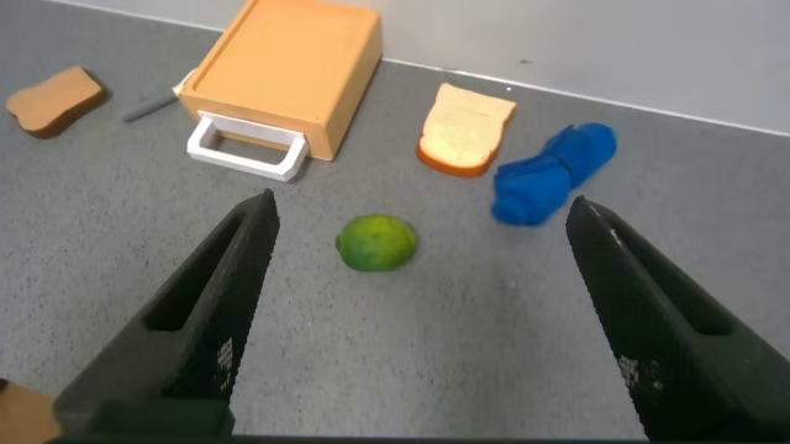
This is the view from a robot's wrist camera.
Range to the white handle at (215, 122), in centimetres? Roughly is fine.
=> 52 centimetres.
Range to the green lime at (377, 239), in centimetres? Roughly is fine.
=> 41 centimetres.
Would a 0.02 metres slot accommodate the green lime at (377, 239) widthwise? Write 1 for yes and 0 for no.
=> 0
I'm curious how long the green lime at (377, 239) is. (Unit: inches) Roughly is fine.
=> 3 inches.
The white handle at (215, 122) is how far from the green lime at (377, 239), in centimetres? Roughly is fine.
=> 28 centimetres.
